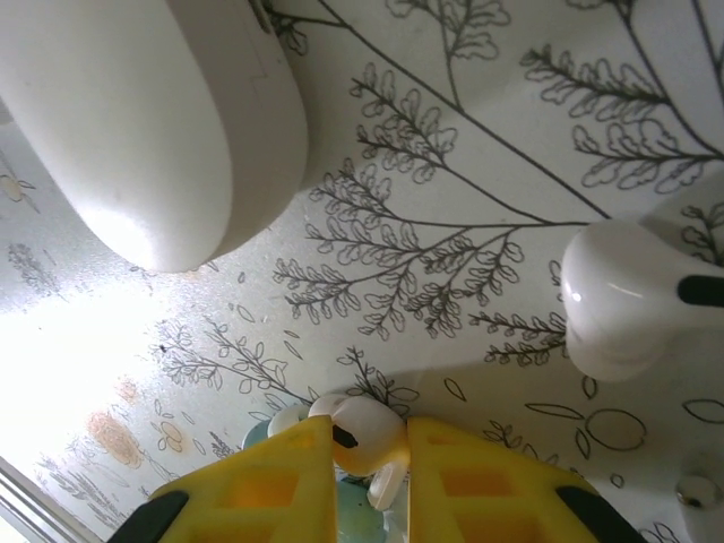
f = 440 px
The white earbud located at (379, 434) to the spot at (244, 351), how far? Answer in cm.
4.0 centimetres
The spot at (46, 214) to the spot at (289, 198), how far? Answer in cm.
9.1 centimetres
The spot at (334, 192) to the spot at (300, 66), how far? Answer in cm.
2.1 centimetres
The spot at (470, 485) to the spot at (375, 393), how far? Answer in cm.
3.0 centimetres
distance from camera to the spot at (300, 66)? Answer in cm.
7.1 centimetres
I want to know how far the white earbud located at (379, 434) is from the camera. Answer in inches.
3.5 inches
